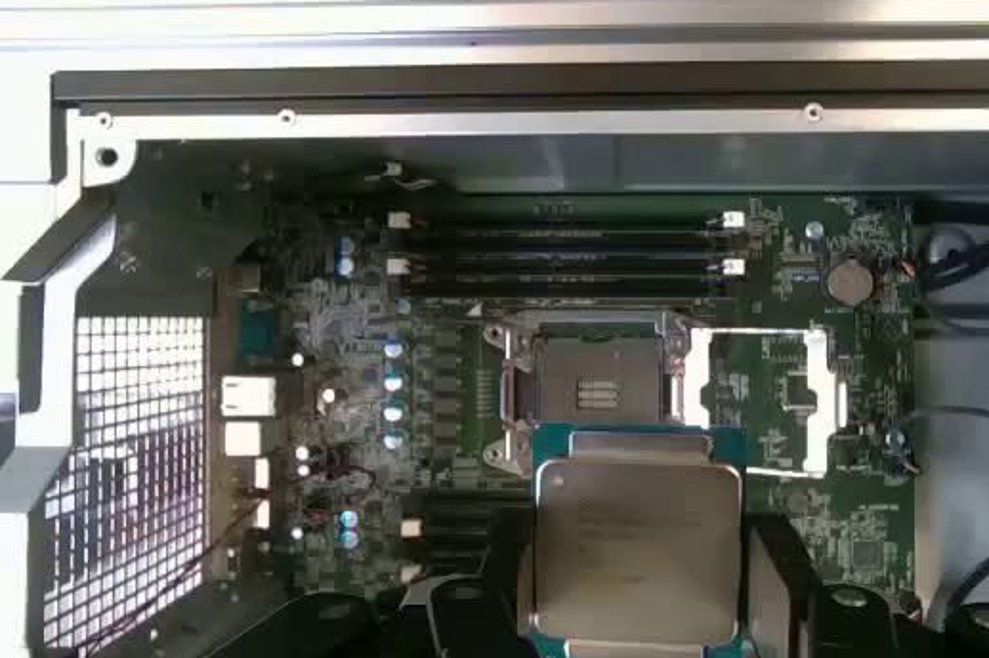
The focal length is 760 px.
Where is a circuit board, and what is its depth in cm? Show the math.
Location: (440, 315)
Edge pixels: (304, 394), (909, 396)
Size in pixels = sqrt((909 - 304)**2 + (396 - 394)**2) = 605 px
Physical size ~ 27.5 cm
Depth = focal length * physical size / size in pixels = 760 * 27.5 / 605 = 34.5 cm
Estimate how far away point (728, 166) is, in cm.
28.8
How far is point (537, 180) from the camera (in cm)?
33.1
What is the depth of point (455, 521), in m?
0.34
